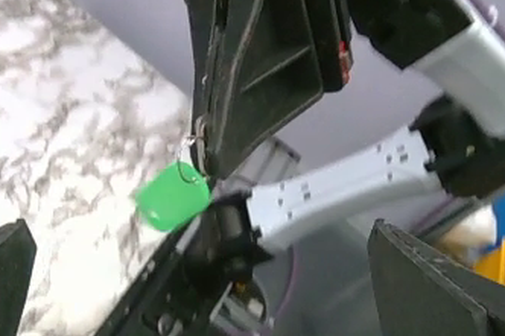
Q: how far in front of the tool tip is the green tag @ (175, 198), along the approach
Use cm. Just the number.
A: 5.5
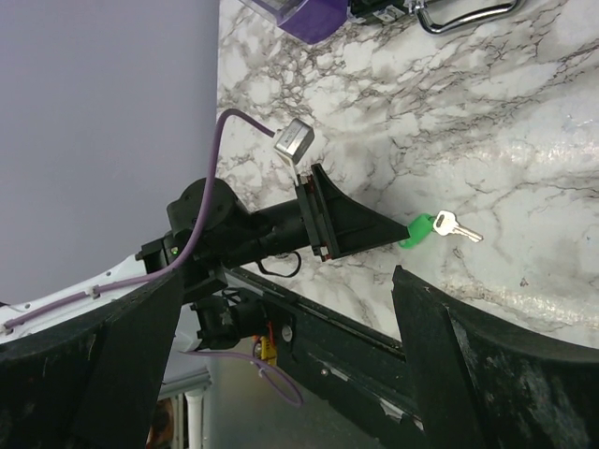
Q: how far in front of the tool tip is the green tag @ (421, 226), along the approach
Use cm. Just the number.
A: 18.4
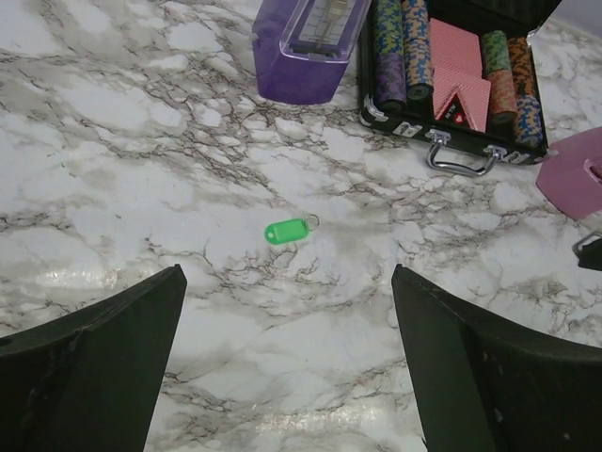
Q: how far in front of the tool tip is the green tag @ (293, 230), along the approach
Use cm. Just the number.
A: 17.1
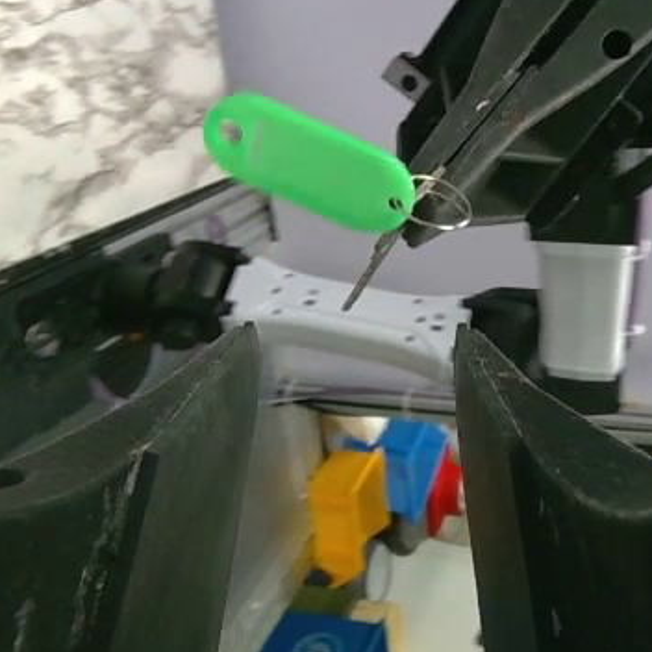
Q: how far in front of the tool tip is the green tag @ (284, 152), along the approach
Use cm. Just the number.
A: 3.5
